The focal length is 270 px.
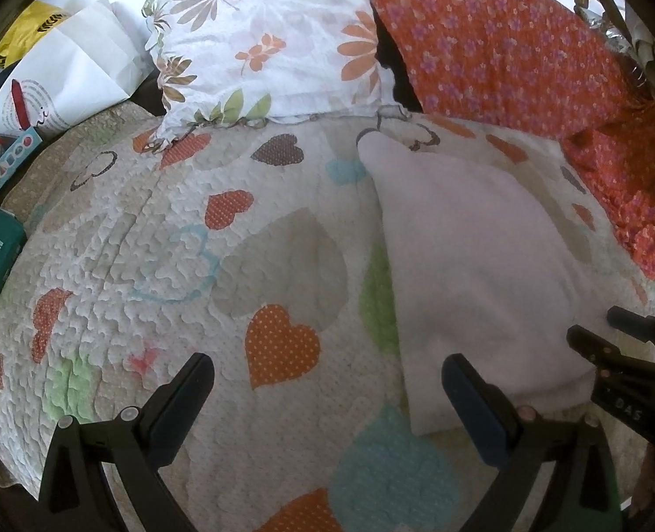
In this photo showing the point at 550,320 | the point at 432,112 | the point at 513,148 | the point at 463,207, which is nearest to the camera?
the point at 550,320

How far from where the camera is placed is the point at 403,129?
37.5 centimetres

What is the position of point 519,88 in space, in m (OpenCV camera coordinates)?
(0.417, -0.394, 0.380)

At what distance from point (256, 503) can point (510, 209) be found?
31.8 cm

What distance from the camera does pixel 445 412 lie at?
130mm

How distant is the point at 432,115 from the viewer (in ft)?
1.444

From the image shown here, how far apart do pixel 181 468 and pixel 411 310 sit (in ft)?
0.612

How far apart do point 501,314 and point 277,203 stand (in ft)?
0.762

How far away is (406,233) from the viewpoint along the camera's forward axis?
0.193 metres

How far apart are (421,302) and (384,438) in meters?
0.090

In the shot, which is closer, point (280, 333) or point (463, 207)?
point (280, 333)

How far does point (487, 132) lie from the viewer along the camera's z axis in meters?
0.410

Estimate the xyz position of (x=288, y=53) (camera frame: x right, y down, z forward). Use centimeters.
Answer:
(-6.0, -33.0, 31.9)

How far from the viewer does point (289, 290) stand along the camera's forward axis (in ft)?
0.687

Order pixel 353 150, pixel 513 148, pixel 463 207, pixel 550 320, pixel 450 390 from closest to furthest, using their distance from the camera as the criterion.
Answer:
1. pixel 450 390
2. pixel 550 320
3. pixel 463 207
4. pixel 353 150
5. pixel 513 148

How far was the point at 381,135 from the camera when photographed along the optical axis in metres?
0.275

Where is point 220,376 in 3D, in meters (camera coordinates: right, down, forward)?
(-0.074, 0.075, 0.164)

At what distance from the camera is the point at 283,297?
20.5cm

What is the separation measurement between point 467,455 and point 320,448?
0.098 m

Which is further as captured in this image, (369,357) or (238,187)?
(238,187)

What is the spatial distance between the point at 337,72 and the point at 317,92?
0.047 m

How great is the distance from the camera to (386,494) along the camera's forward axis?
11.6 cm

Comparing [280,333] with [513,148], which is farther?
[513,148]
